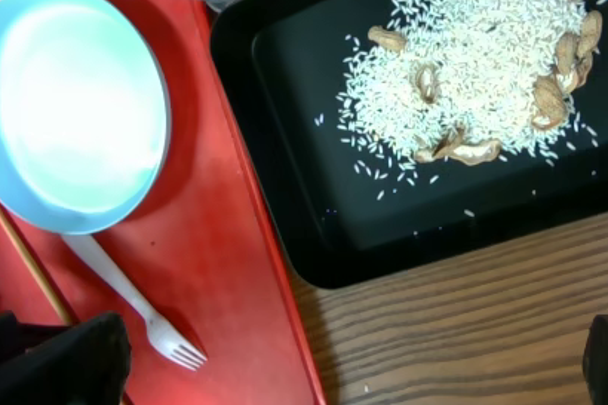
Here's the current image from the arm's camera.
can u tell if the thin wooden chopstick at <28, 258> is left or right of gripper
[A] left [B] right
A
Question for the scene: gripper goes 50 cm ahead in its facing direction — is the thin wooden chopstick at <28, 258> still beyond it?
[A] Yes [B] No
B
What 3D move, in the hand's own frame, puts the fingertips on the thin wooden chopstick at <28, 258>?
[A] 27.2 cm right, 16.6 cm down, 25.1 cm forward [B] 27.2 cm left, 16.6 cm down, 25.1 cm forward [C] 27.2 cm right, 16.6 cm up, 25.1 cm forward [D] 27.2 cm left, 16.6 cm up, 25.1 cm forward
B
